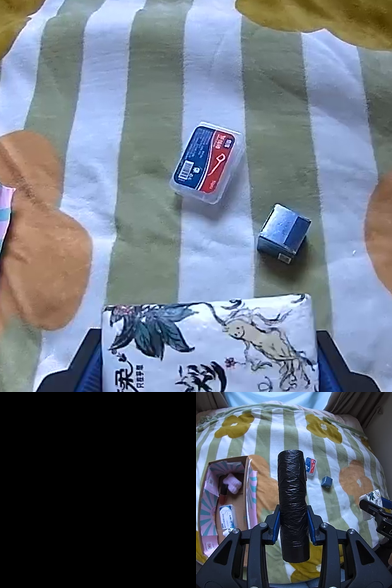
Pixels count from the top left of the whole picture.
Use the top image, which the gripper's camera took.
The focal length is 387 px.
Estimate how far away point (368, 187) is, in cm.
37.3
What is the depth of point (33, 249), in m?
0.38
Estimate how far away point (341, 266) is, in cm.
35.4
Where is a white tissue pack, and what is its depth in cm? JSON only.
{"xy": [208, 377], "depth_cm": 10.0}
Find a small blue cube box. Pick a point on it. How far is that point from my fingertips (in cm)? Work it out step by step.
Where the fingertips would meet: pixel (209, 346), depth: about 12.9 cm
Small blue cube box: pixel (284, 233), depth: about 34.4 cm
Forward = object depth - fingertip depth = 34.4 - 12.9 = 21.5 cm
Right of the fingertips: about 7.0 cm
Down from the fingertips: about -4.2 cm
Total distance = sqrt(forward^2 + right^2 + down^2) = sqrt(21.5^2 + 7.0^2 + (-4.2)^2) = 23.0 cm
